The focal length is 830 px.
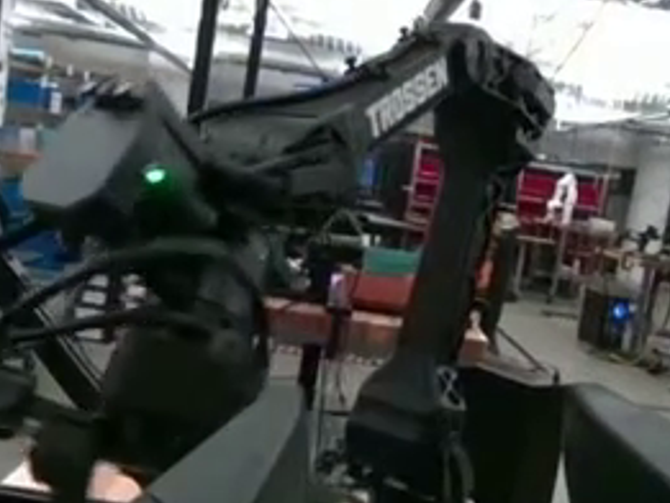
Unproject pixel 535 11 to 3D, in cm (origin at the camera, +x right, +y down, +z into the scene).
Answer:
(122.4, -146.1, 517.0)

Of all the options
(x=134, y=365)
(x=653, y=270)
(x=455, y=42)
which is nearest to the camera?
(x=134, y=365)

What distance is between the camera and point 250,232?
0.403 metres

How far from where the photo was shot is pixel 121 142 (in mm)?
344

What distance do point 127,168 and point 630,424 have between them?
11.11 inches

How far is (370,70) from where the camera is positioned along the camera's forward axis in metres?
0.483

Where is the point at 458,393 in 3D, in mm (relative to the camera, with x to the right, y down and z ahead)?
(91, 106, 615)

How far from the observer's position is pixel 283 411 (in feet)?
0.313

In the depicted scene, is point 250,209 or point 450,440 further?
point 450,440

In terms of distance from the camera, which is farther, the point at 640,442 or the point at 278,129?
the point at 278,129

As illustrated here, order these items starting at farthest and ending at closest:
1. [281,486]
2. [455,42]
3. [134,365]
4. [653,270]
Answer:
[653,270] > [455,42] > [134,365] > [281,486]

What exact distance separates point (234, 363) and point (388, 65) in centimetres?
21.8

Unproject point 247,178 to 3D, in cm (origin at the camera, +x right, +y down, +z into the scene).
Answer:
(-4.1, -3.4, 39.4)

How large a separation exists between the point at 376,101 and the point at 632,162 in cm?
522.8

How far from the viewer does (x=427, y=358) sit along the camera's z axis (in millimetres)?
604

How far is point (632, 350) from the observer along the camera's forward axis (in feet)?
17.027

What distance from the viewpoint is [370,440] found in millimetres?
600

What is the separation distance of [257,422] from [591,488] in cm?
3.9

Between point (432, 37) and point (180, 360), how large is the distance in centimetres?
27.4

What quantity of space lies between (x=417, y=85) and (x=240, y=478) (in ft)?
1.475

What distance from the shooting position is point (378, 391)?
607 mm

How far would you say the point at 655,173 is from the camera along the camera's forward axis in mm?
5294

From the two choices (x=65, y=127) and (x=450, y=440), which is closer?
(x=65, y=127)
